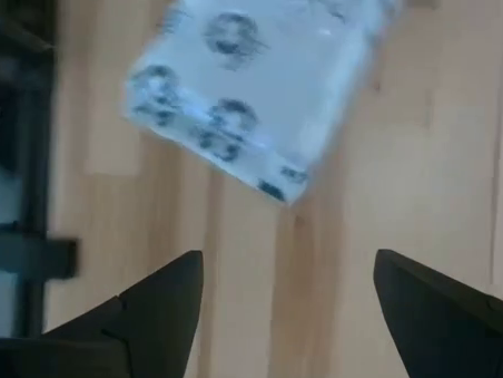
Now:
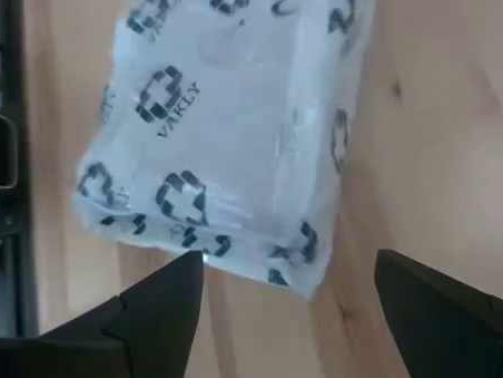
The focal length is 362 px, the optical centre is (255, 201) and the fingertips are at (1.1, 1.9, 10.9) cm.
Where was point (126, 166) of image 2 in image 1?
[190, 78]
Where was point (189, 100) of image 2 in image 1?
[259, 52]
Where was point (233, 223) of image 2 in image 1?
[261, 143]
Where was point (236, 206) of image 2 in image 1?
[272, 136]
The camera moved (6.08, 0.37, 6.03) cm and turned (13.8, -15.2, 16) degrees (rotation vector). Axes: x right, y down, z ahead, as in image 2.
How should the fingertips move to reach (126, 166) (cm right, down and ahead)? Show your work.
Same point in image 1: (190, 78)
Lens distortion: small
With the camera's turn undone = (190, 78) rotated by (-13.8, 15.2, -16) degrees = (269, 178)
Disparity in x = 269 - 126 = 143 px
Pixels from centre = 269 - 255 = 14 px
Depth = (focal length · move right - pixels from centre · move ahead) / disparity = (362 · 6.08 - 14 · 6.03) / 143 = (2200.96 - 84.42) / 143 = 2116.54 / 143 = 14.8 cm
Right of the camera = (x - centre x) · depth / focal length = (126 - 255) · 14.8 / 362 = -5.3 cm
Down from the camera = (y - centre y) · depth / focal length = (166 - 201) · 14.8 / 362 = -1.4 cm
From the fingertips = (right, down, depth) - fingertips = (-5.3, -1.4, 14.8) - (1.1, 1.9, 10.9) = (-6.4, -3.3, 3.9) cm
Would the fingertips close on that exact spot? no
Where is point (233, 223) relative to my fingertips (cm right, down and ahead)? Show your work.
Same point in image 1: (261, 143)
Lens distortion: small
With the camera's turn undone = (261, 143) rotated by (-13.8, 15.2, -16) degrees = (354, 216)
Disparity in x = 354 - 233 = 121 px
Pixels from centre = 354 - 255 = 99 px
Depth = (focal length · move right - pixels from centre · move ahead) / disparity = (362 · 6.08 - 99 · 6.03) / 121 = (2200.96 - 596.97) / 121 = 1603.99 / 121 = 13.3 cm
Right of the camera = (x - centre x) · depth / focal length = (233 - 255) · 13.3 / 362 = -0.8 cm
Down from the camera = (y - centre y) · depth / focal length = (223 - 201) · 13.3 / 362 = 0.8 cm
From the fingertips = (right, down, depth) - fingertips = (-0.8, 0.8, 13.3) - (1.1, 1.9, 10.9) = (-1.9, -1.1, 2.4) cm
Would the fingertips close on that exact spot? no
